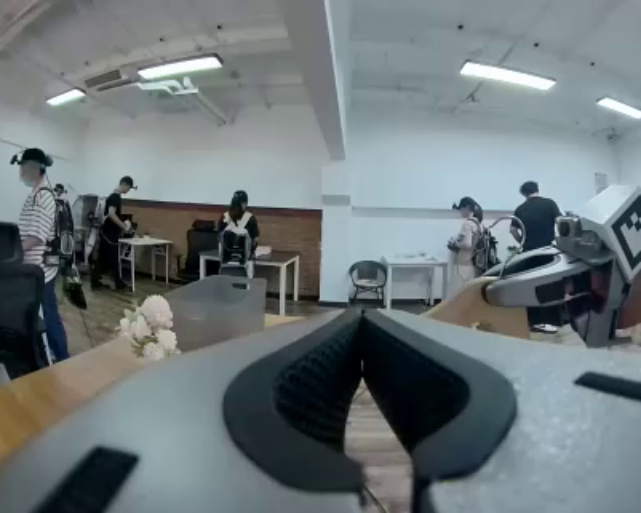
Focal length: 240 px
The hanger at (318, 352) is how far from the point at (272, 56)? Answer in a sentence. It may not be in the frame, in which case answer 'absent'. absent
